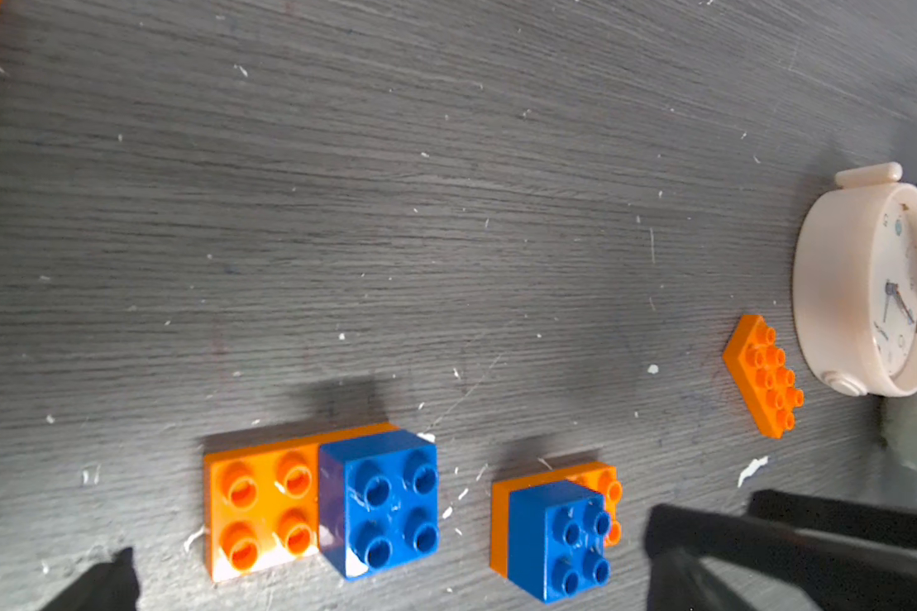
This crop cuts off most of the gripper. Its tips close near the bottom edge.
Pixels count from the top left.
How far do I shift left or right to line up with the loose orange brick at pixel (763, 376)? Use centimetres. No need to be exact. Spell it out.
=> twenty-one centimetres to the right
What advance is still needed to bring the fingertips level with the loose orange brick at pixel (763, 376)? Use centimetres. No need to be exact. Spell it out.
=> nineteen centimetres
Please report the distance between the fingertips and the pale pink alarm clock at pixel (863, 296). Use centimetres. No need to be exact. Spell it out.
=> thirty-five centimetres
